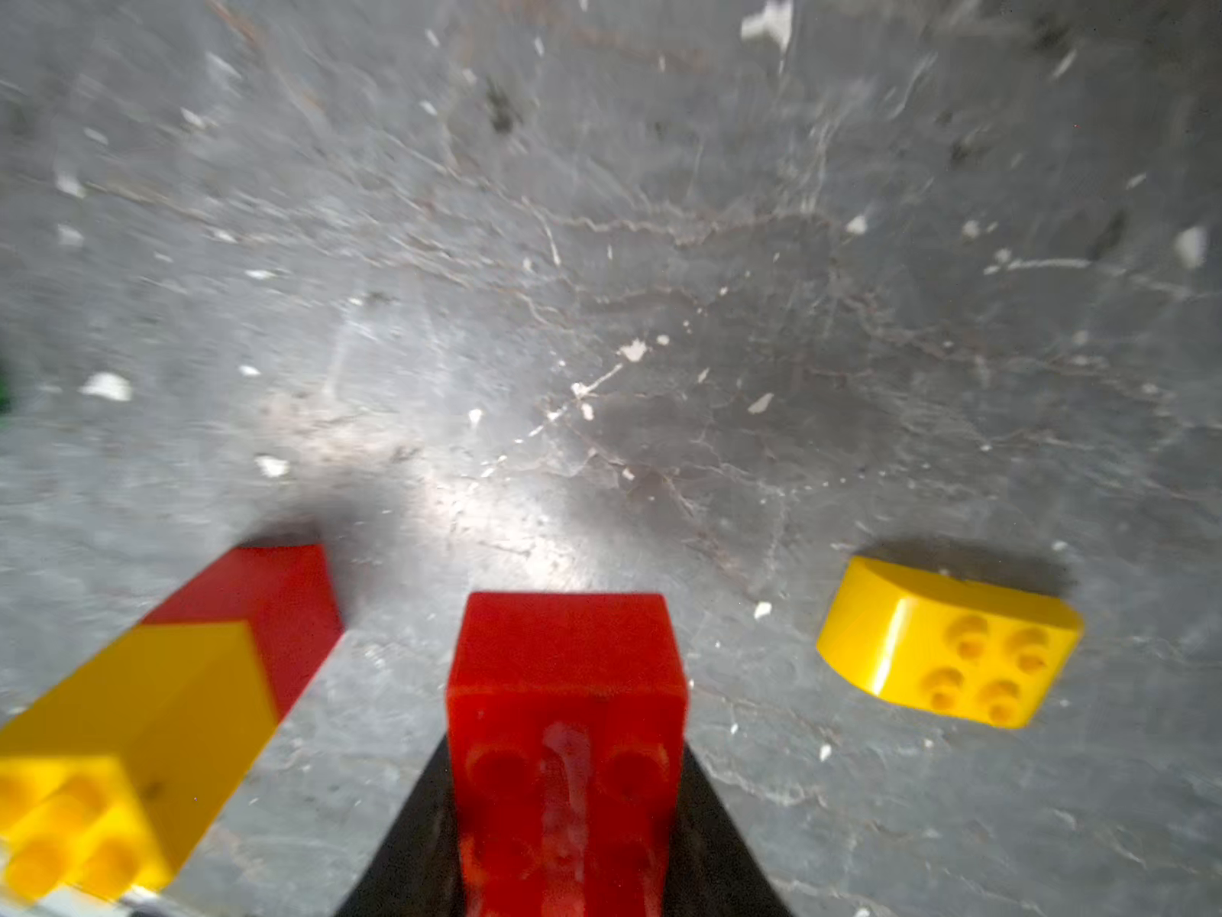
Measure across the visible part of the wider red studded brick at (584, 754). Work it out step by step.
Real span ≈ 3.1 cm
Edge pixels: (451, 754), (681, 754)
Apparent span = 681 - 451 = 230 px
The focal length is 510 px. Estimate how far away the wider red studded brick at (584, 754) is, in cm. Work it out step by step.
Depth = focal length · real span / apparent span = 510 · 3.1 / 230 = 6.9 cm
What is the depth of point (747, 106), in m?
0.118
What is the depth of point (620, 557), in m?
0.157
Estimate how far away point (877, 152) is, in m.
0.119
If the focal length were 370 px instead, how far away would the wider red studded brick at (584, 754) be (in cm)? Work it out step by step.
Depth = focal length · real span / apparent span = 370 · 3.1 / 230 = 5.0 cm
